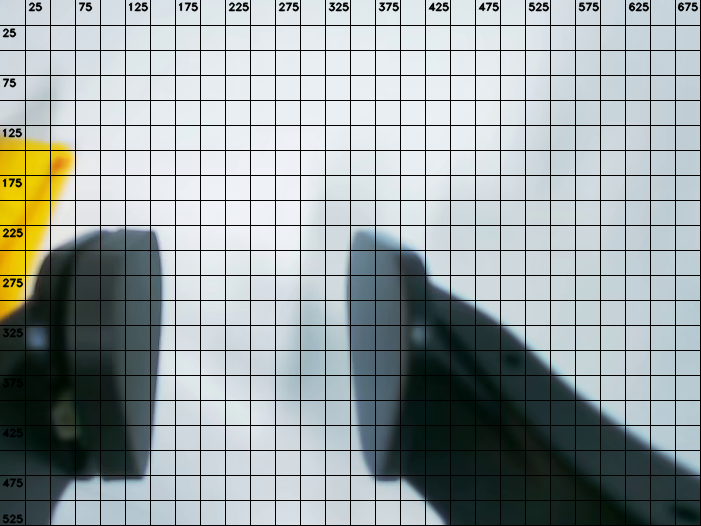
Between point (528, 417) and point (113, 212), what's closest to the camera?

point (528, 417)

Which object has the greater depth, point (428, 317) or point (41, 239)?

point (41, 239)

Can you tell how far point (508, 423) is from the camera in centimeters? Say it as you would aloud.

seven centimetres

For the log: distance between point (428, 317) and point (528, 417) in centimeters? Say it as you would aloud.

two centimetres

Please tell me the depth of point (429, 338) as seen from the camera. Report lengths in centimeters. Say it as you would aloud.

eight centimetres

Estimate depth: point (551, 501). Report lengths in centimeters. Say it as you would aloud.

seven centimetres

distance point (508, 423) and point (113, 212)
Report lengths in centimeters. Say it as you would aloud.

twenty-two centimetres

